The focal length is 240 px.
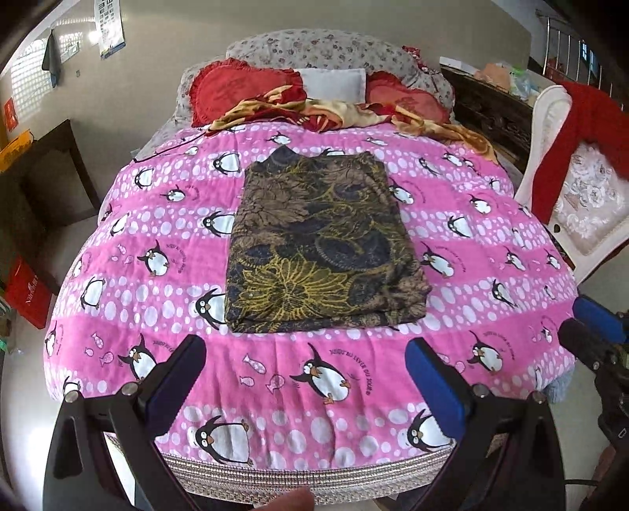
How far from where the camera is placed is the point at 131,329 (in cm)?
21.6

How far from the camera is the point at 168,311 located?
0.784ft

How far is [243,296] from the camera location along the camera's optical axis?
247 millimetres

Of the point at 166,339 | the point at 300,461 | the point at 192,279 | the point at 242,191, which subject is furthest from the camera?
the point at 242,191

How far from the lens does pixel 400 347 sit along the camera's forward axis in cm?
21.6

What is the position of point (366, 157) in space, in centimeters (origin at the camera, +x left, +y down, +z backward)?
(-10.7, -19.1, -37.5)

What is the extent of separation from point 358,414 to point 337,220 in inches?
9.15

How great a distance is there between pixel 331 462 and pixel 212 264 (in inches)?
9.91

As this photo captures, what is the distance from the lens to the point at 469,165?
1.715ft

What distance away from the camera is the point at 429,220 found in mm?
331

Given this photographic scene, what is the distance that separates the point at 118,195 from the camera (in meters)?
0.381

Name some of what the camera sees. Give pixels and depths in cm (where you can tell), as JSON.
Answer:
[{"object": "white pillow", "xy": [334, 84], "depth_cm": 72.0}, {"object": "quilt", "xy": [491, 243], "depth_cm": 32.3}, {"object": "garment", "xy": [322, 243], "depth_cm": 28.5}, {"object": "white chair", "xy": [570, 188]}]

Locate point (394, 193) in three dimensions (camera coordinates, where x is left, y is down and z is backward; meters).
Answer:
(-0.147, -0.121, -0.360)

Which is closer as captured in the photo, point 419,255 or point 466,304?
point 466,304

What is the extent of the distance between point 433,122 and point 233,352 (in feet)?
2.536

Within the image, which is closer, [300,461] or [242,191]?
[300,461]

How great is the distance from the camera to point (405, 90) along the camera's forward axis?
2.555 ft

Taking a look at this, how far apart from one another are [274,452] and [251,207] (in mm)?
293
